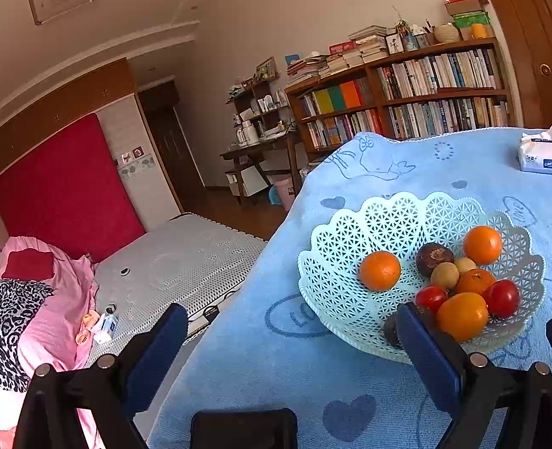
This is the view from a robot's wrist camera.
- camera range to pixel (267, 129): 253 cm
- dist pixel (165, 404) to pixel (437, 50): 158 cm
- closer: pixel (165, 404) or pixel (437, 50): pixel (165, 404)
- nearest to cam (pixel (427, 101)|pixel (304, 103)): pixel (427, 101)
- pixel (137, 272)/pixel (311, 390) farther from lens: pixel (137, 272)
